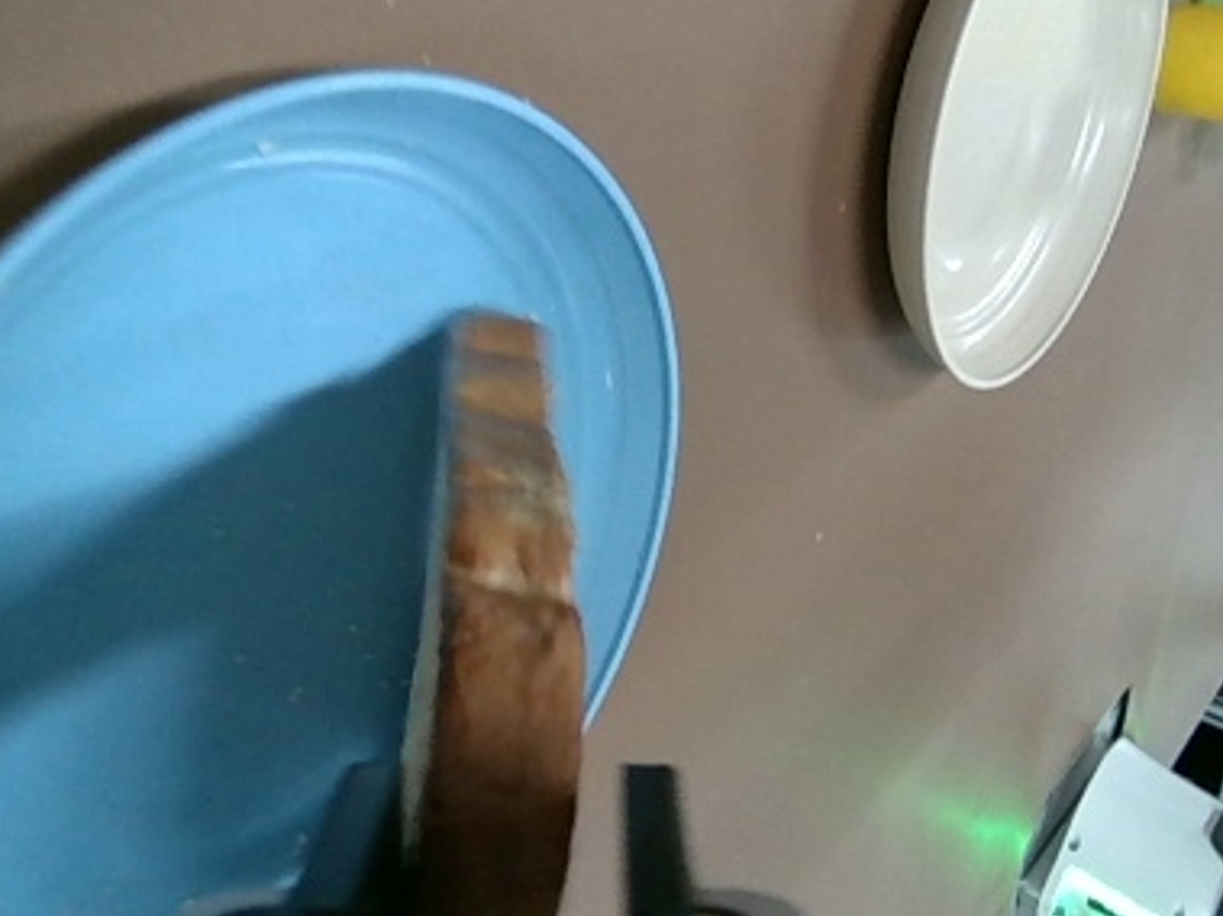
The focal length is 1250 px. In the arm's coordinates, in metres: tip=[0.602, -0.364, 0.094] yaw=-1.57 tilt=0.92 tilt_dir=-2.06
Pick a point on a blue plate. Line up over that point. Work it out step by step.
Blue plate: pixel (98, 630)
Going straight down, the gripper lands at: (136, 569)
Offset right in the image ≈ -0.009 m
Offset up in the image ≈ -0.008 m
Image right, in the arm's axes = (cos(yaw), sin(yaw)) = (cos(-1.57), sin(-1.57)) = (0.001, -1.000)
Image up, in the arm's axes = (-sin(yaw), cos(yaw)) = (1.000, 0.001)
Move = offset right · image right + offset up · image up = -0.009 · (0.001, -1.000) + (-0.008) · (1.000, 0.001) = (-0.008, 0.009) m
Target = tip + move = (0.602, -0.364) + (-0.008, 0.009) = (0.594, -0.355) m
Length of the move = √((-0.008)² + 0.009²) = 0.012 m
Already lined up (within 0.02 m)? 0.012 < 0.02, so yes
